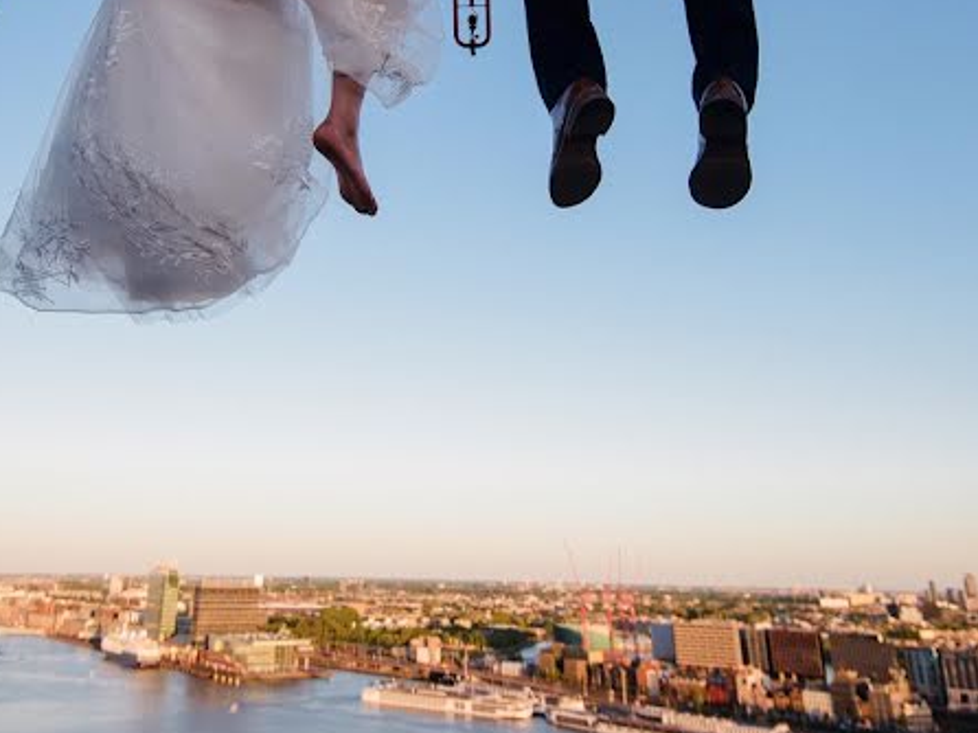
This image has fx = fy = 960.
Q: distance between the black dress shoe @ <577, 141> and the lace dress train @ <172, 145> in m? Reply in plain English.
~0.9 m

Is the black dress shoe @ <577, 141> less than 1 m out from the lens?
no

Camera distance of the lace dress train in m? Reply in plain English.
Its depth is about 2.0 m.

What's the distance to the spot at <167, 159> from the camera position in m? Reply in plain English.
The spot at <167, 159> sits about 2.0 m away.

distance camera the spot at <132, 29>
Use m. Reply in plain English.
That's 2.1 m.

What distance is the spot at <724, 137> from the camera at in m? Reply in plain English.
I'd say 2.0 m.

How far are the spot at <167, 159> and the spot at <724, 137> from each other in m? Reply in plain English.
Just about 1.2 m.

